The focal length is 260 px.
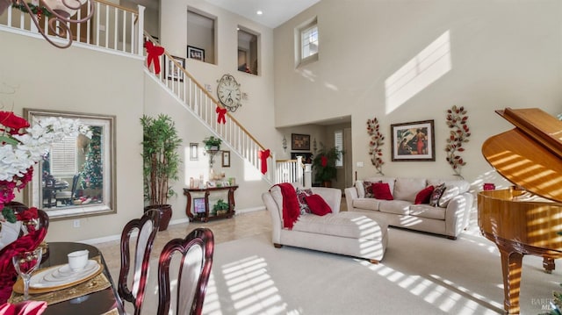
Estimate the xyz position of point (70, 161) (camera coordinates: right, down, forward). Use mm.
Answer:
(-3362, 56, 4129)

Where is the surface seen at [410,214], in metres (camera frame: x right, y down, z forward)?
(2.28, 1.01, 4.55)

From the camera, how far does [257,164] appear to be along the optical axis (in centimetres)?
704

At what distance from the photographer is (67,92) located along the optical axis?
161 inches

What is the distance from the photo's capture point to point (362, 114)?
628 cm

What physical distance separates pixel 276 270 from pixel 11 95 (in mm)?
4453

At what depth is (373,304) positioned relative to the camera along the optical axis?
7.58ft

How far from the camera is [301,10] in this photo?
25.3ft

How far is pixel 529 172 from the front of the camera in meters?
1.93

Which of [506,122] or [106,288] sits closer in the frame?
[106,288]

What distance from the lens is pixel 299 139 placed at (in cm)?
915

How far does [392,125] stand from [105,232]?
594 centimetres

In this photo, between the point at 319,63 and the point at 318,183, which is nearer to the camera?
the point at 319,63

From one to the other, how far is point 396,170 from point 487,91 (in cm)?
215

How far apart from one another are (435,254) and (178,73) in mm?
6032

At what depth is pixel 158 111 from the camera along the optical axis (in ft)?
17.8

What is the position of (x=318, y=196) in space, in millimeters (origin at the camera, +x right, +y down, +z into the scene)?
(590, 625, 4086)

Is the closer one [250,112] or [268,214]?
[268,214]

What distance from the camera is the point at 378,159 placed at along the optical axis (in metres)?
5.99

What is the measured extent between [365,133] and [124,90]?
513 centimetres

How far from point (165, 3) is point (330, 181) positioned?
727 centimetres

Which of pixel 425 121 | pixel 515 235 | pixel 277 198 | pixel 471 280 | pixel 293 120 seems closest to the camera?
pixel 515 235

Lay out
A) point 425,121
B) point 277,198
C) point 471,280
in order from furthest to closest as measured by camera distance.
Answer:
point 425,121 > point 277,198 > point 471,280
